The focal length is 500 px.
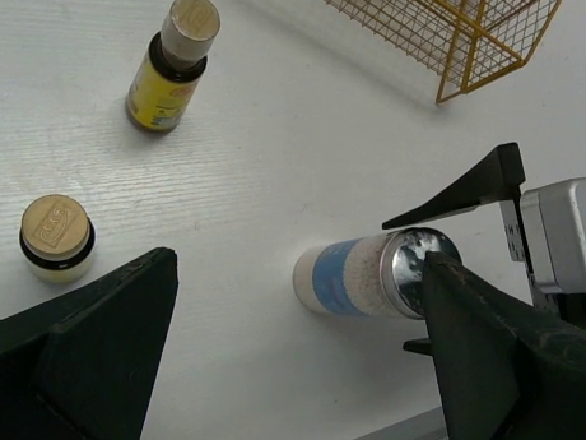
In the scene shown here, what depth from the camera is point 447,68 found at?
0.546m

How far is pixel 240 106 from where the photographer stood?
17.38 inches

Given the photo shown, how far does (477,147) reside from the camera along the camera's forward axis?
549 mm

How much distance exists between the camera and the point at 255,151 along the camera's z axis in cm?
44.1

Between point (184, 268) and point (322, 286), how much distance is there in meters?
0.111

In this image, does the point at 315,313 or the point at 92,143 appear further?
the point at 315,313

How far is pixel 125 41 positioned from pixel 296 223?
0.682 feet

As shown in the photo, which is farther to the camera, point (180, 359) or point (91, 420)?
point (180, 359)

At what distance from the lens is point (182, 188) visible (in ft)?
1.348

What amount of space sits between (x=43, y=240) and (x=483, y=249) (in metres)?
0.437

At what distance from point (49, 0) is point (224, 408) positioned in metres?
0.347

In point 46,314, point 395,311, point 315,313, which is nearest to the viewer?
point 46,314

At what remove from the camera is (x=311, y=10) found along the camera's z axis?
1.595ft

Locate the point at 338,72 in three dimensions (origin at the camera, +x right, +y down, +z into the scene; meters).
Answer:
(0.045, -0.146, 0.489)

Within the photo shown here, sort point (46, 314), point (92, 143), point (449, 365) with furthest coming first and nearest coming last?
1. point (92, 143)
2. point (449, 365)
3. point (46, 314)

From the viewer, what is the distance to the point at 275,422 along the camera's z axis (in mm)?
414

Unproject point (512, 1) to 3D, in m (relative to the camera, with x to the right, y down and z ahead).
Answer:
(0.279, -0.276, 0.609)

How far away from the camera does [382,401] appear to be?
17.97 inches

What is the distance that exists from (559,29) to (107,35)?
57.2cm

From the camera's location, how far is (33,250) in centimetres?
23.5

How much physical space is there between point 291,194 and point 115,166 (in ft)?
0.488

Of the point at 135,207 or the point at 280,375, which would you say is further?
the point at 280,375

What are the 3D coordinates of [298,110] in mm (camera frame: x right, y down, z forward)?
(6, -102, 465)
